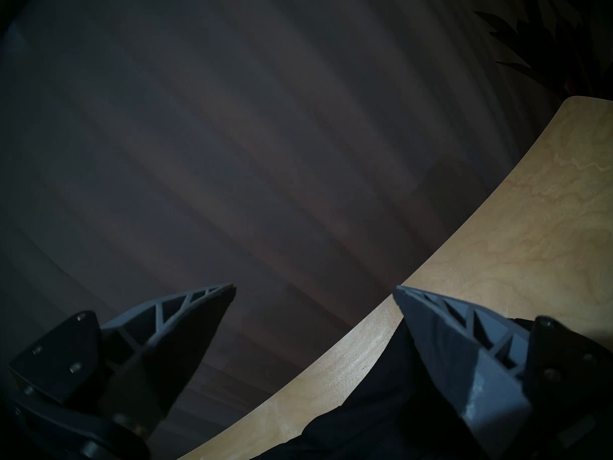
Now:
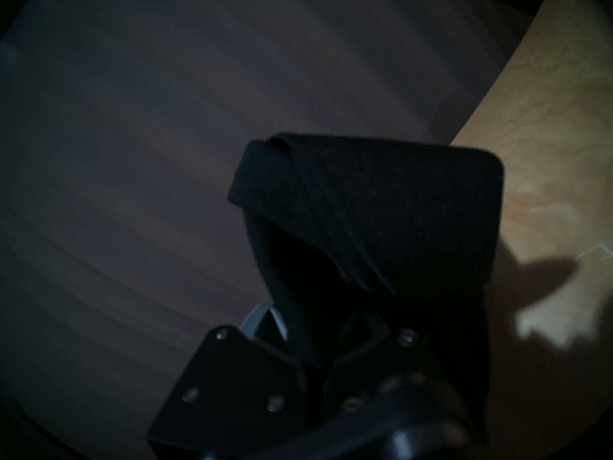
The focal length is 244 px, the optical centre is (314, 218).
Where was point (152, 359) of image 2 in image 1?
hidden
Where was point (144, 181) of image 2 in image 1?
[130, 197]
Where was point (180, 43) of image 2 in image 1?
[186, 67]
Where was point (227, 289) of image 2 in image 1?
hidden
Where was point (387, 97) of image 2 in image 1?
[384, 151]
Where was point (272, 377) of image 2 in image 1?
on the gripper
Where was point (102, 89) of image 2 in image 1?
[100, 99]
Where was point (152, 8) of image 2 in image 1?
[163, 24]
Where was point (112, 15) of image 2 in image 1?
[121, 22]
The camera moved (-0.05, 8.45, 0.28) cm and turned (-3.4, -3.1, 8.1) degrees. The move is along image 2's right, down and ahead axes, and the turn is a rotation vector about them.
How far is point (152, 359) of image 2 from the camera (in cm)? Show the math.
Match in image 1: hidden, so can't triangulate
Depth ≈ 87.5 cm
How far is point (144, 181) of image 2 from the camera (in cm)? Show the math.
Match in image 1: (130, 197)
Lens distortion: too large to triangulate
Depth ≈ 67.2 cm
